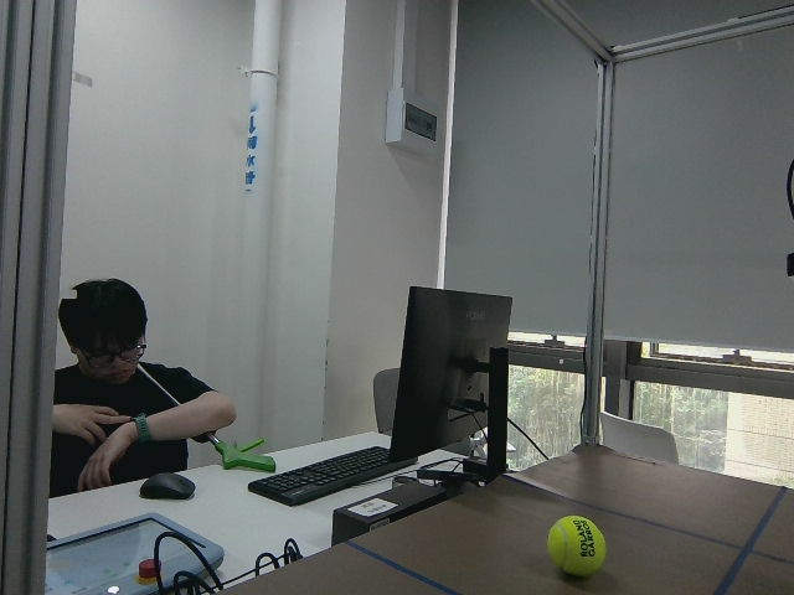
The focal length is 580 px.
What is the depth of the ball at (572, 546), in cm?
66.8
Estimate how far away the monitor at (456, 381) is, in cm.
121.7
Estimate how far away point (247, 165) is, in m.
2.710
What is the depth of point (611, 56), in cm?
135.9
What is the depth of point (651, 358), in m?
2.675
